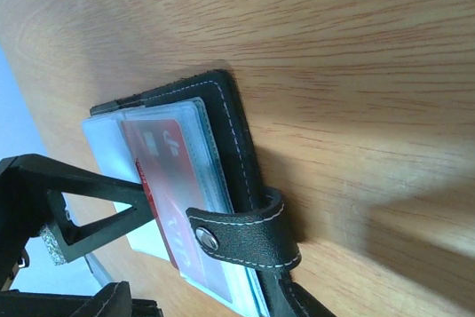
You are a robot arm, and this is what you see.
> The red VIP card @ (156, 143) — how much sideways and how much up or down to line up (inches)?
0.8 inches left / 0.8 inches up
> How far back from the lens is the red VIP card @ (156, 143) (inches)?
about 5.8 inches
